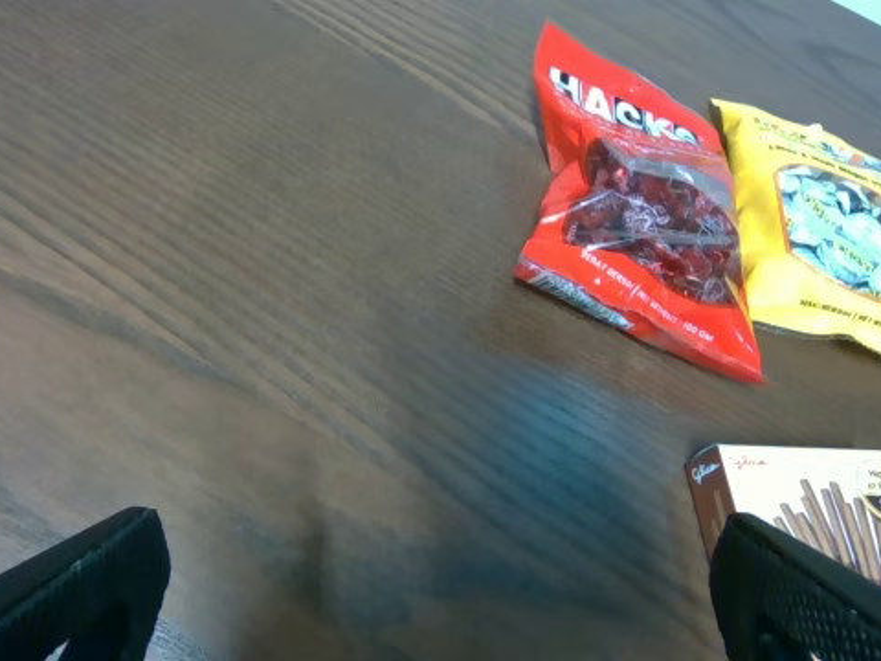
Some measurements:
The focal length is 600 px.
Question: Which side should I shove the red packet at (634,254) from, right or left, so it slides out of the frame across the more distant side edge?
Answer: Right.

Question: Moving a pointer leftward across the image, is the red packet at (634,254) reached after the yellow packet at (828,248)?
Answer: Yes.

